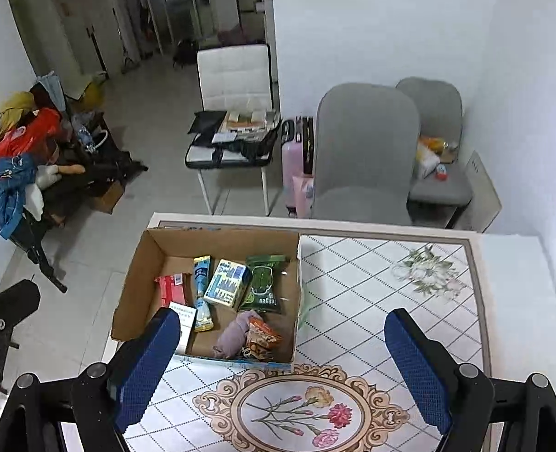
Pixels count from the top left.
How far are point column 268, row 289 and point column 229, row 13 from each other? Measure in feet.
It comes to 13.4 feet.
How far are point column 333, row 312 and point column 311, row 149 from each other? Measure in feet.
It comes to 2.9 feet.
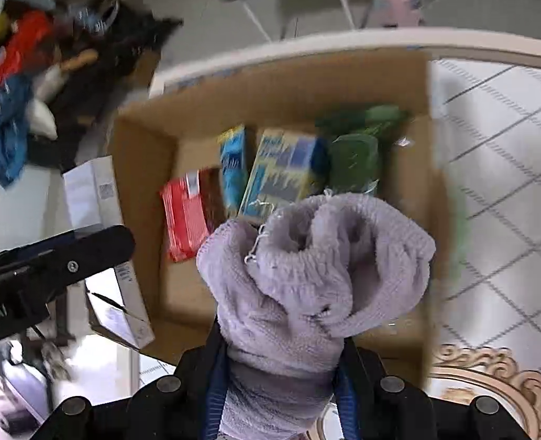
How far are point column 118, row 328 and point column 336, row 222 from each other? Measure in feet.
It comes to 0.5 feet.
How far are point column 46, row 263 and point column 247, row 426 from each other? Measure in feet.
It comes to 0.3 feet.
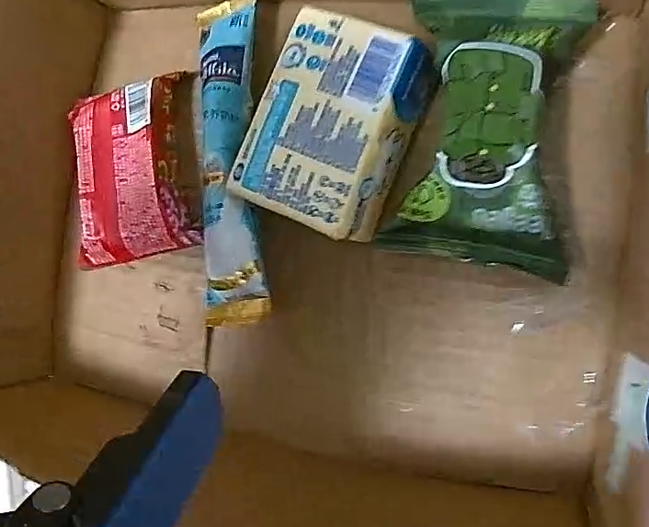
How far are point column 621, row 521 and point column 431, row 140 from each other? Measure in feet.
It comes to 0.6 feet.
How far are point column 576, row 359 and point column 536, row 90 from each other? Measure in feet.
It comes to 0.4 feet.
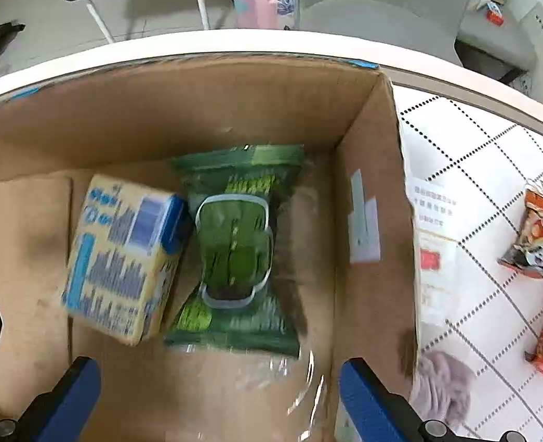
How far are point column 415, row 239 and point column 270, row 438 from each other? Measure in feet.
It comes to 0.6 feet.
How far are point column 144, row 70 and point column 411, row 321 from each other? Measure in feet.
It comes to 0.5 feet.
